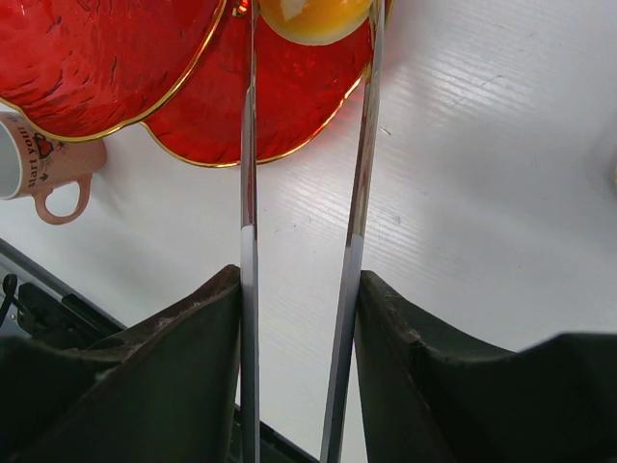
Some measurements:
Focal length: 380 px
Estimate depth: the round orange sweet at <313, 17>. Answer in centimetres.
15.0
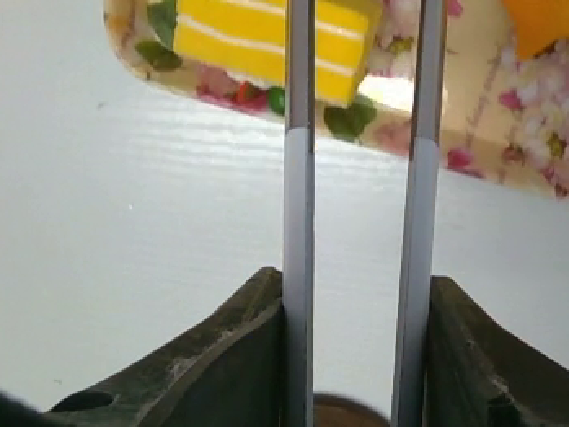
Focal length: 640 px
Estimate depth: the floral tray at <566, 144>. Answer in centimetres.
22.7
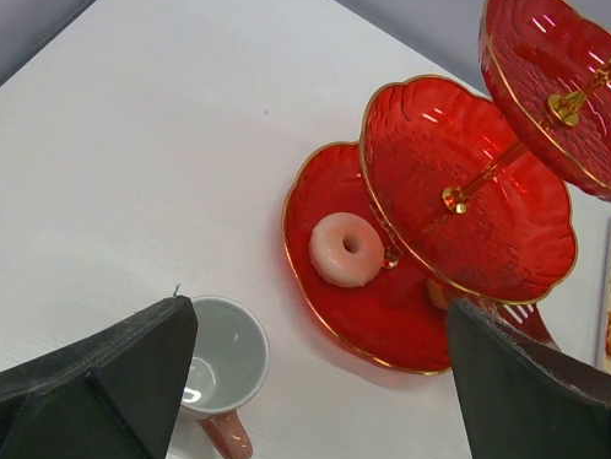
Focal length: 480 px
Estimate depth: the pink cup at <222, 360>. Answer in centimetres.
31.9
